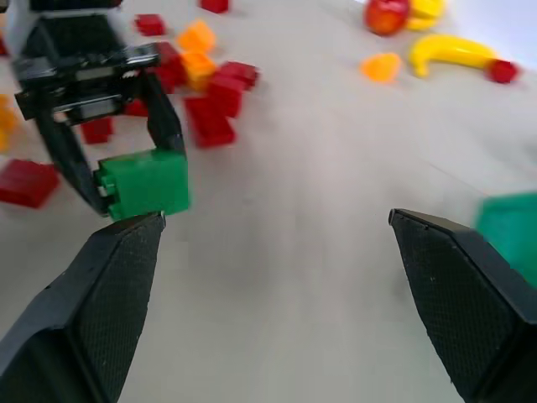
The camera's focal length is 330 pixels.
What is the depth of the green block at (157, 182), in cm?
17.1
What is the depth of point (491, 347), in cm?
6.1
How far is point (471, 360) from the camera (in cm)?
6.6
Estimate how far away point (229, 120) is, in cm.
32.8
